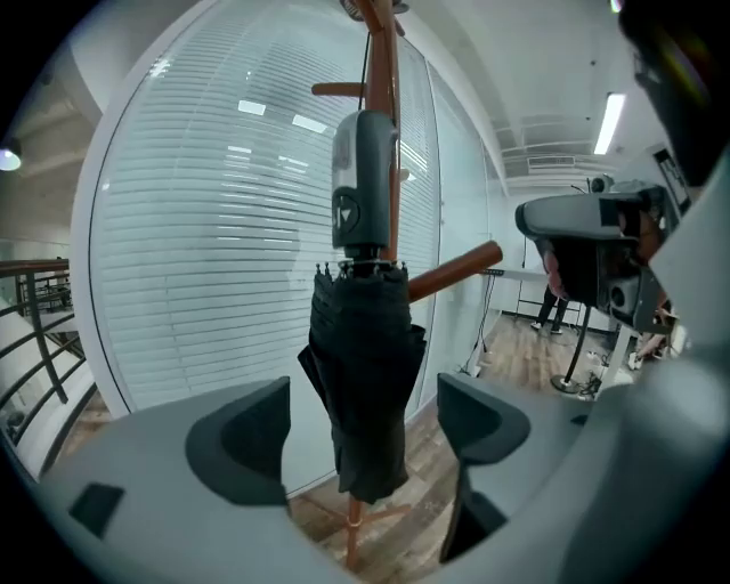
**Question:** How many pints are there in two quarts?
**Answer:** Four pints

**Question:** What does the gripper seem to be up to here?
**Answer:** Taking or hanging an umbrella

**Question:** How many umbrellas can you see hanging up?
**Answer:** There is one umbrella.

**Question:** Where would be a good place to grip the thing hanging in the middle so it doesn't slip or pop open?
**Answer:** Firmly around its handle

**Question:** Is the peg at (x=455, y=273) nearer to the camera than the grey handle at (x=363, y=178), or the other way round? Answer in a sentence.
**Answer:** The grey handle is closest.

